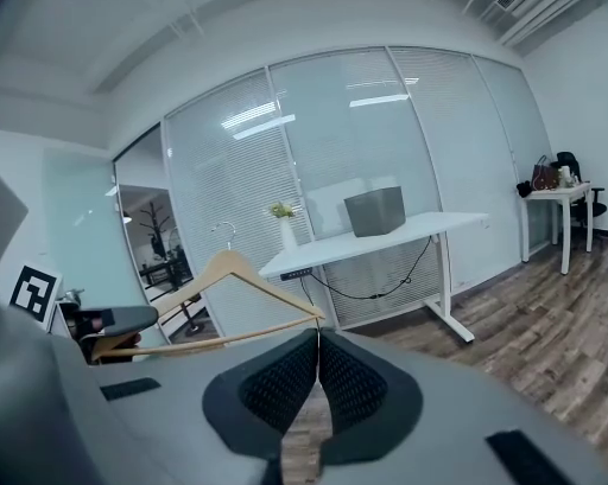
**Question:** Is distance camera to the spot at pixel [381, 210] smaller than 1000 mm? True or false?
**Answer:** true

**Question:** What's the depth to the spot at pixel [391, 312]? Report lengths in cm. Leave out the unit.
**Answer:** 138.2

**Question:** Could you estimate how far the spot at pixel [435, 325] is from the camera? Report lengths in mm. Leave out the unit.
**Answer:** 1067

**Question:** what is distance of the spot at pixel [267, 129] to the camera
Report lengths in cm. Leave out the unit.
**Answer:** 127.5

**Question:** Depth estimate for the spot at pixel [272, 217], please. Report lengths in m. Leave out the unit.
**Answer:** 1.363

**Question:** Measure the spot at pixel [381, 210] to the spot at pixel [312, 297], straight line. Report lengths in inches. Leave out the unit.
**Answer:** 35.3

